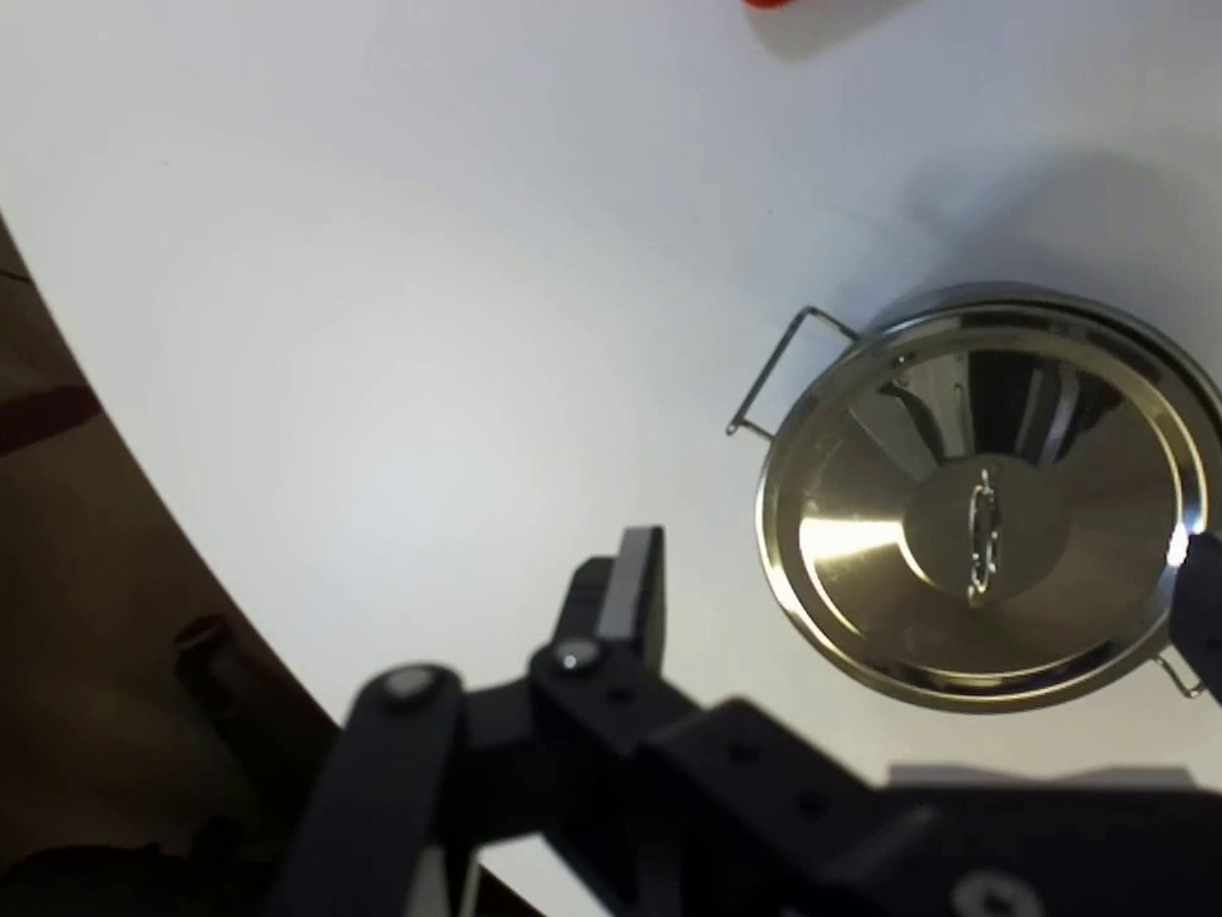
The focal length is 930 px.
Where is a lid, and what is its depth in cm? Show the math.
Position in the image: (1008, 450)
Edges: (873, 687), (1117, 313)
Size in the image = √((1117 - 873)² + (687 - 313)²) = 447 px
Actual size ≈ 10.3 cm
Distance from the camera = focal length × actual size / size in the image = 930 × 10.3 / 447 = 21.4 cm
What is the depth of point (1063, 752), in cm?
27.8
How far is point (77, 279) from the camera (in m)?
0.262
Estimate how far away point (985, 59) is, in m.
0.204
